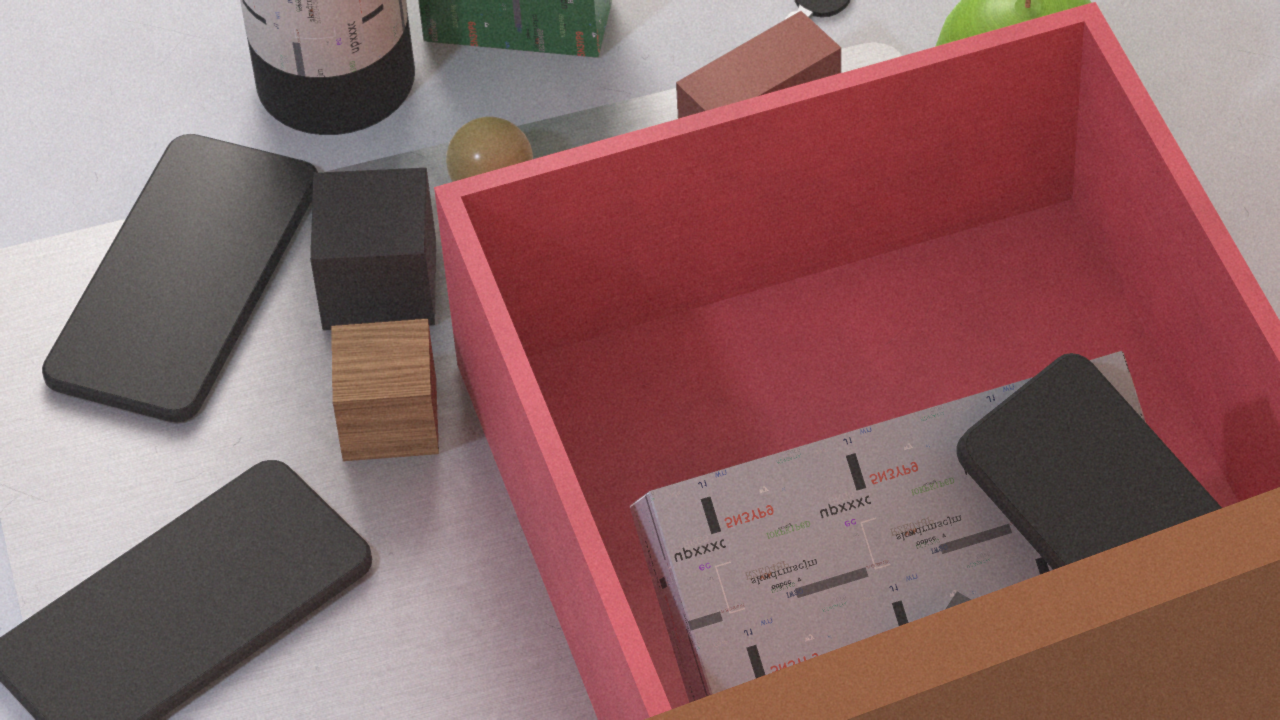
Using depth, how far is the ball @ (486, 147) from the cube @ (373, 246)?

0.08 meters

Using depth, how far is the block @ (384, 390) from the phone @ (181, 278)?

0.14 meters

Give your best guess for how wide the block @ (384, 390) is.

0.04 meters

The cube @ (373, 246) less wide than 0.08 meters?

yes

